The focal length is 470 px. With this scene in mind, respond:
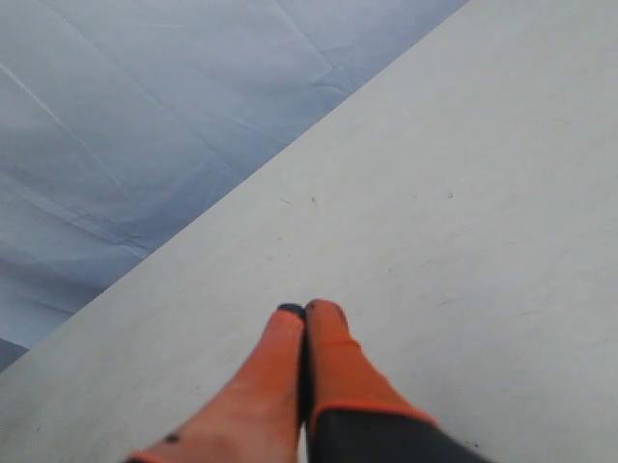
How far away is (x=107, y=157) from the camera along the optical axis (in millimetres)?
735

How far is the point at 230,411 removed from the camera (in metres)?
0.070

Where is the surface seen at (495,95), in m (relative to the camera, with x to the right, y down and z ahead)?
(0.168, -0.102, 0.429)

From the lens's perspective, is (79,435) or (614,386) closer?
(614,386)

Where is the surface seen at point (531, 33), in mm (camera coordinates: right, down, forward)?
(212, -168, 457)

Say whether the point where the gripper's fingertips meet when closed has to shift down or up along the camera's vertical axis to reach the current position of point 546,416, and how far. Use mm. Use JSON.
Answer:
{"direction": "down", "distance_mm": 70}

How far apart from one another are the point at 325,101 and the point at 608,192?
0.495 meters

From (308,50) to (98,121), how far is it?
323 millimetres

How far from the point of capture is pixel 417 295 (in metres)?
0.339

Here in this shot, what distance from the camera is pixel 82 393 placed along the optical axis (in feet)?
1.911

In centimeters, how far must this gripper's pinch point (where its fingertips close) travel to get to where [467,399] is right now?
18.9

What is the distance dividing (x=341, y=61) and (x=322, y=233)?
1.126ft

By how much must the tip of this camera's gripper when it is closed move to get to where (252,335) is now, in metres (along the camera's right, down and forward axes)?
(-0.050, 0.083, 0.316)

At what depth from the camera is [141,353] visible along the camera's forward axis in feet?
1.804

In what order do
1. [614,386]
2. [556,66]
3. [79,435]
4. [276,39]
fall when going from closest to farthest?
[614,386] < [556,66] < [79,435] < [276,39]

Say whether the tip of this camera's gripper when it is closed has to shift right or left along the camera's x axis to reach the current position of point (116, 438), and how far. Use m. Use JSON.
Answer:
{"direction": "left", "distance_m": 0.188}

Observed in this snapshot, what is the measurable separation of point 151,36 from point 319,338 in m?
0.651

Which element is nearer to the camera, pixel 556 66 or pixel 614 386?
pixel 614 386

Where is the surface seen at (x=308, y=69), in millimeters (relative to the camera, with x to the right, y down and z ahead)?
(1, -208, 708)

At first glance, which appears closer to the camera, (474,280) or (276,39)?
(474,280)

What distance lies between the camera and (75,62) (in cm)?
65.5

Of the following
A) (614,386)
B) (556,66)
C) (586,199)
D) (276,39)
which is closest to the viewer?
(614,386)

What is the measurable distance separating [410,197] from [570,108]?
137mm

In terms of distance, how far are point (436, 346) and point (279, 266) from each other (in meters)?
0.211

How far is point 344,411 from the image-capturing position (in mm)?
72

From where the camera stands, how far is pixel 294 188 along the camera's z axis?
0.565 metres

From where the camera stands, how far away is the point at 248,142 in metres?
0.756
